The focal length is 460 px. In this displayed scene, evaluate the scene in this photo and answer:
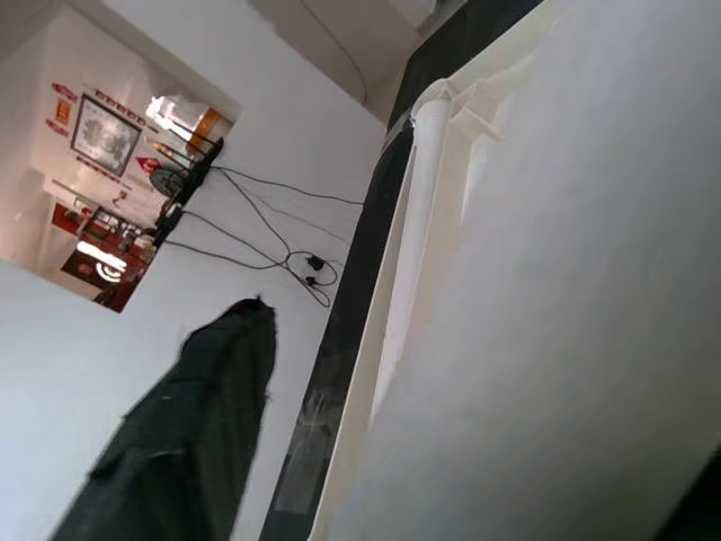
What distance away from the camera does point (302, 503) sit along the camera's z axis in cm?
34.2

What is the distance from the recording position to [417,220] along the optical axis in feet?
1.226

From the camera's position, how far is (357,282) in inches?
18.66

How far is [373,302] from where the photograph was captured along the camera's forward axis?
0.371m

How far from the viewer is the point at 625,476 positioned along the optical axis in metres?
0.067

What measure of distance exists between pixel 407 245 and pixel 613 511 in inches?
12.15

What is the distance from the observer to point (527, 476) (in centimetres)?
7.3

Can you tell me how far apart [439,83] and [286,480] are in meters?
0.405

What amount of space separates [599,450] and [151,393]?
0.239ft

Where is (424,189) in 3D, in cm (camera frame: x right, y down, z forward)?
(5.5, -6.5, 38.8)

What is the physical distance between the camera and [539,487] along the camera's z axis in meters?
0.070

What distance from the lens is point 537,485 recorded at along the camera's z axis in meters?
0.071

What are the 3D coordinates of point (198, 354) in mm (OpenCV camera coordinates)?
(-27, 15, 77)

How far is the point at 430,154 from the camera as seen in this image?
40.7 cm

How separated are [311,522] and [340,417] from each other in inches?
2.98

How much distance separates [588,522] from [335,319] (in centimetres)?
41.4

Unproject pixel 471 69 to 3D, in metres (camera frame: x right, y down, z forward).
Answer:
(0.105, -0.185, 0.424)
